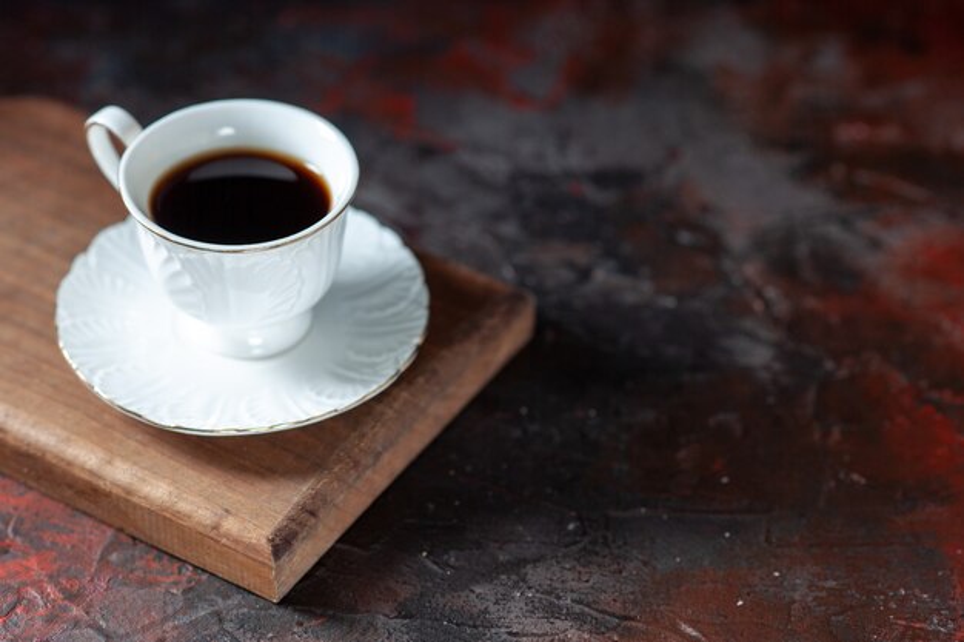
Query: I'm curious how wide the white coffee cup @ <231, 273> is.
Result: About 82 mm.
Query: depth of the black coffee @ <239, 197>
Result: 736 mm, roughly.
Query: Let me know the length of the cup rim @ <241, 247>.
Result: Around 82 mm, longest side.
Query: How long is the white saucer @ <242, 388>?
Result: Around 131 mm long.
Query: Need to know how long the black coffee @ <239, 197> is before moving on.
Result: My estimate is 64 mm.
